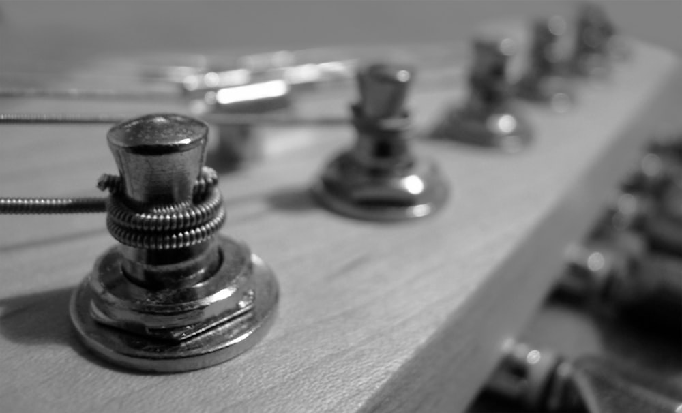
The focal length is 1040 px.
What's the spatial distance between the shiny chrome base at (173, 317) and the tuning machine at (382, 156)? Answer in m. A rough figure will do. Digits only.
0.03
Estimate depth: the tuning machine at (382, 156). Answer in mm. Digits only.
101
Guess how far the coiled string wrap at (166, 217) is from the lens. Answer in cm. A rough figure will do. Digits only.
7
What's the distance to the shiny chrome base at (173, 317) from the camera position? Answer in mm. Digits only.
75
